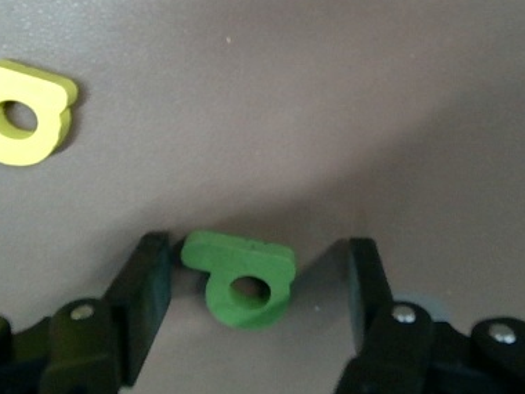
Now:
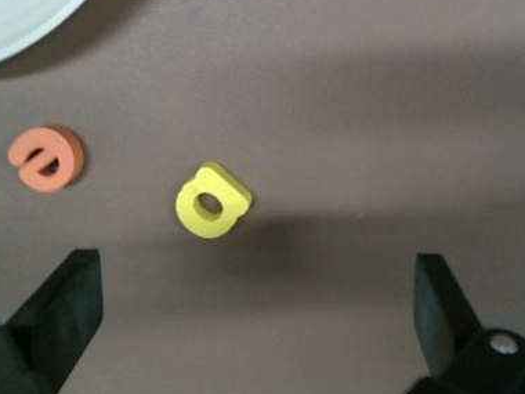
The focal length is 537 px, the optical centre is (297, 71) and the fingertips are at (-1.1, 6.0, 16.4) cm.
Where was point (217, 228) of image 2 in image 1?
[36, 147]
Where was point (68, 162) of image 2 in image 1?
out of view
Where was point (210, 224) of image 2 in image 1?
[22, 144]
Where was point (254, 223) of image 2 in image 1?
[96, 140]
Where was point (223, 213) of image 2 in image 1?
[34, 123]
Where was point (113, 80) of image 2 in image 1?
out of view
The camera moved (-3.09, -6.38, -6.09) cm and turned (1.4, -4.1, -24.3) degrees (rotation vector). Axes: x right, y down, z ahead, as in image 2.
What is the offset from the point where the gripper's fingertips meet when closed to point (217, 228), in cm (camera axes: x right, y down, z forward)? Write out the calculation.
In image 1: (36, 147)
Lens distortion: small
With the camera's turn undone = (36, 147) rotated by (-1.4, 4.1, 24.3) degrees = (70, 54)
Shift in y = 54 − 228 = -174 px
Pixels from centre = 54 − 71 = -17 px
Depth = (focal length × move down − pixels from centre × move ahead) / shift = (537 × (-6.38) − (-17) × (-6.09)) / (-174) = (-3426.06 − 103.53) / (-174) = -3529.59 / (-174) = 20.3 cm
Right of the camera = (x − centre x) × depth / focal length = (217 − 297) × 20.3 / 537 = -3.0 cm
Down from the camera = (y − centre y) × depth / focal length = (228 − 71) × 20.3 / 537 = 5.9 cm
From the fingertips = (right, down, depth) − fingertips = (-3.0, 5.9, 20.3) − (-1.1, 6.0, 16.4) = (-1.9, -0.1, 3.9) cm
Between the fingers? no
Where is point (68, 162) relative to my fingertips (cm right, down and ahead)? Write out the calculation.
In image 1: out of view, so can't triangulate
Depth by eye ≈ 20.5 cm
Right of the camera = (x − centre x) × depth / focal length = (68 − 297) × 20.5 / 537 = -8.7 cm
Down from the camera = (y − centre y) × depth / focal length = (162 − 71) × 20.5 / 537 = 3.5 cm
From the fingertips = (right, down, depth) − fingertips = (-8.7, 3.5, 20.5) − (-1.1, 6.0, 16.4) = (-7.6, -2.5, 4.1) cm
Between the fingers? no
